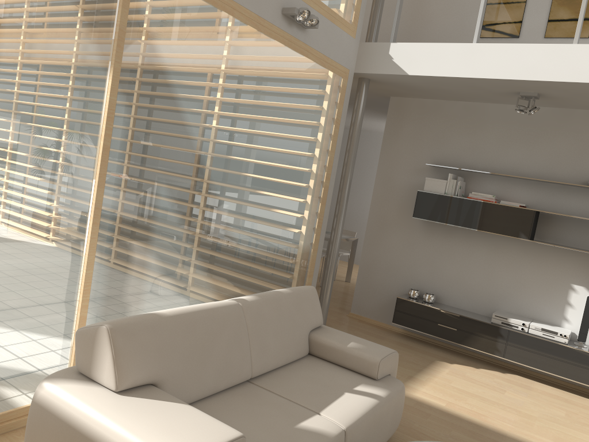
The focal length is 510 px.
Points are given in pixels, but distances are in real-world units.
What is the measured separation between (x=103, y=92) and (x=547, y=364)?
178 inches

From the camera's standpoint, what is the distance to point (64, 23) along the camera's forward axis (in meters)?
2.57

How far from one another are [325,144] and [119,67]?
2427 millimetres

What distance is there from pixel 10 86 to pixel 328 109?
2974mm

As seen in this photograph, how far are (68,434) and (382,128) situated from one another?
8.12 metres

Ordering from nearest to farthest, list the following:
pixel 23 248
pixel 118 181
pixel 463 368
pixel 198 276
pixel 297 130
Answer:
pixel 23 248, pixel 118 181, pixel 198 276, pixel 297 130, pixel 463 368

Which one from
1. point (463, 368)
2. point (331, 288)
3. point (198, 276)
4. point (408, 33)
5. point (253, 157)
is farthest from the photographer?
point (408, 33)

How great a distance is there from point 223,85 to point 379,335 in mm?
3381

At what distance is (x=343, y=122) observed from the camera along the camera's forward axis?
16.8 ft

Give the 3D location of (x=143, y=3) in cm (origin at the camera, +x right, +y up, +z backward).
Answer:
(-86, 124, -291)

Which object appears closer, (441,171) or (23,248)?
(23,248)

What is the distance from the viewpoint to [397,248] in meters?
5.99

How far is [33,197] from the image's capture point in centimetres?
261

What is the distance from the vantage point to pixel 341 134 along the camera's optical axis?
202 inches

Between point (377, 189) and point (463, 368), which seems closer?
point (463, 368)

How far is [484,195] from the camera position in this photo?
522cm

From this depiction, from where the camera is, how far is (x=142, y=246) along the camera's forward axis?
3251 mm

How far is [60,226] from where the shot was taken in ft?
9.08

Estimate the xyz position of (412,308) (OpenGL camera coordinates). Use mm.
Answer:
(1286, -959, -5579)

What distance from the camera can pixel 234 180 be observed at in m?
3.89

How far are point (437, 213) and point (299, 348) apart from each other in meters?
2.77

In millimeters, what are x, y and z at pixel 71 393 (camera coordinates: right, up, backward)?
(-925, -717, -2116)

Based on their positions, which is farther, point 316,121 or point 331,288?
point 331,288
